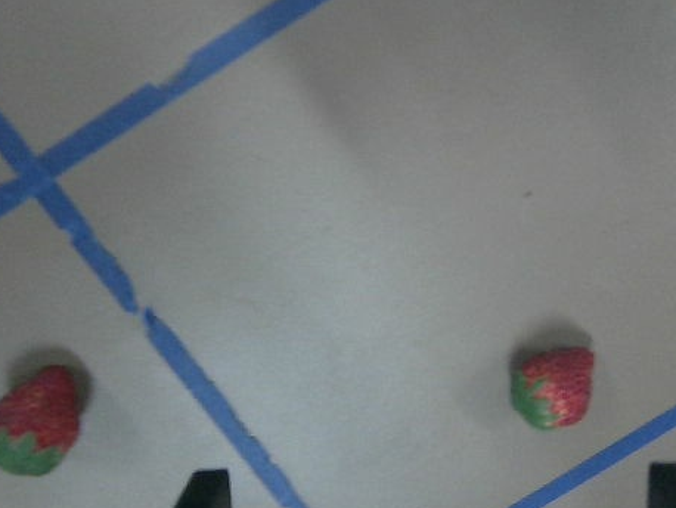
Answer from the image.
A straight line from the surface at [403, 217] to the surface at [173, 400] would be 119 mm long.
In camera coordinates, the surface at [385, 461] has a depth of 300 mm.
The camera sees the surface at [580, 2] at a depth of 247 mm.
The distance from the camera to the surface at [672, 389] is 300 mm.
